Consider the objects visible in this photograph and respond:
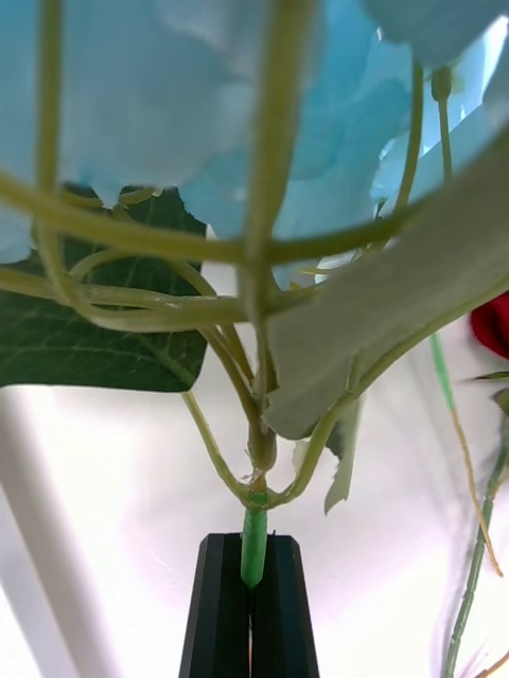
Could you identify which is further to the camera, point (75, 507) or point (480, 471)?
point (480, 471)

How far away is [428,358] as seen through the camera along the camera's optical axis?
0.763 feet

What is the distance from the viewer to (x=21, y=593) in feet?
0.65

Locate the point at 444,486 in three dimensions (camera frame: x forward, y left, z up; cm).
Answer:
(25.3, -11.8, -9.1)

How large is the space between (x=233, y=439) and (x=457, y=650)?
0.23 meters

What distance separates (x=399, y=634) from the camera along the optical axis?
267mm

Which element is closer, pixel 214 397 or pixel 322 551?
pixel 214 397

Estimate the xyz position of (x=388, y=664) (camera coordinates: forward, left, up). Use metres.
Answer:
(0.270, -0.090, -0.214)

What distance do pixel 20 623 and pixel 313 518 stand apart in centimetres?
15.5

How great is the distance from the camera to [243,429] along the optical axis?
0.21m

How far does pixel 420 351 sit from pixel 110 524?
0.611 ft

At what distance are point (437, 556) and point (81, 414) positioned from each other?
23.4cm

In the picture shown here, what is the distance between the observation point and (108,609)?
214mm

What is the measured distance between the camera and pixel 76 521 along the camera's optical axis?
0.20 metres

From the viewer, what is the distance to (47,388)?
0.609ft

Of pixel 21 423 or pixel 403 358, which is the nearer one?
pixel 21 423

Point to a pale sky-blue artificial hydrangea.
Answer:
(252, 546)

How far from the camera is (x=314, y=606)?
246mm
